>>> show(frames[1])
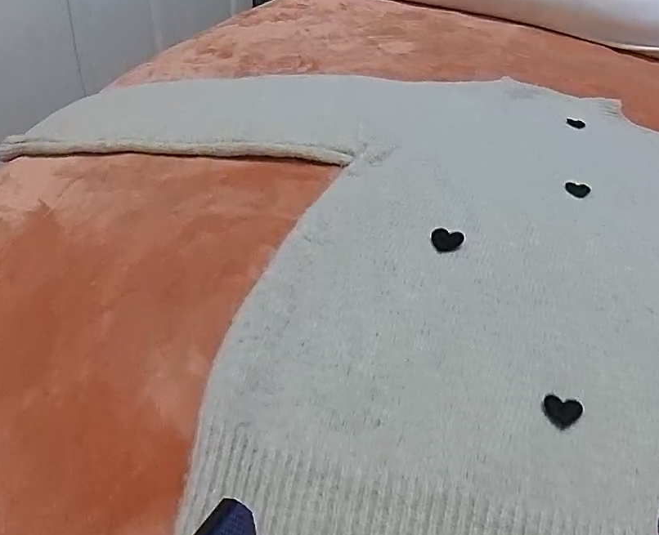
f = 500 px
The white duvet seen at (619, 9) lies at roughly 71 centimetres from the camera.
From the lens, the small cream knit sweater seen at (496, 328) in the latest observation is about 25 centimetres away.
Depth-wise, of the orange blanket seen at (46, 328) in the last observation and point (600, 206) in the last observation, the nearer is the orange blanket seen at (46, 328) in the last observation.
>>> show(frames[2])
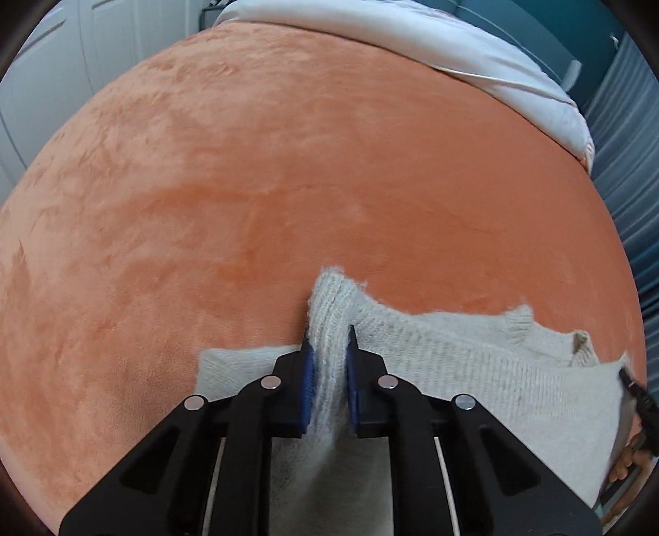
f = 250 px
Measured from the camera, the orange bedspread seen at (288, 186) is 18 centimetres away.
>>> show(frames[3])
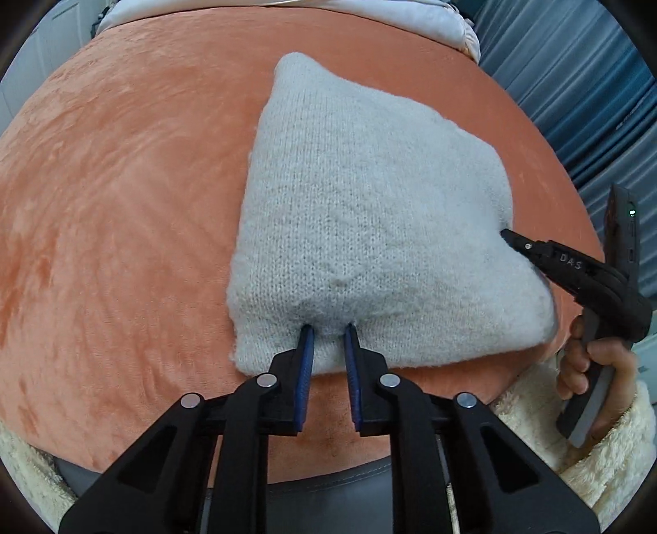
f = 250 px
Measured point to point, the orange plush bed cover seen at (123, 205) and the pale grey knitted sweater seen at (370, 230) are 18 centimetres apart.
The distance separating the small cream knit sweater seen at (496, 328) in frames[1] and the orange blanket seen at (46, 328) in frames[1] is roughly 26 centimetres.
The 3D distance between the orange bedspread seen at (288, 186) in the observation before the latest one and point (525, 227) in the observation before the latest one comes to 27 centimetres.
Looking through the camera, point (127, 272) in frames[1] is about 31 centimetres away.
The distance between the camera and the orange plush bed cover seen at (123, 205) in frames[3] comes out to 14 centimetres.
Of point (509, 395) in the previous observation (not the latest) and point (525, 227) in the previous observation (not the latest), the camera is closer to point (509, 395) in the previous observation (not the latest).
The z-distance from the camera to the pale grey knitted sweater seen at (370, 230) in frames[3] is 12 centimetres.
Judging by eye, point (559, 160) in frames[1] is 39 centimetres from the camera.
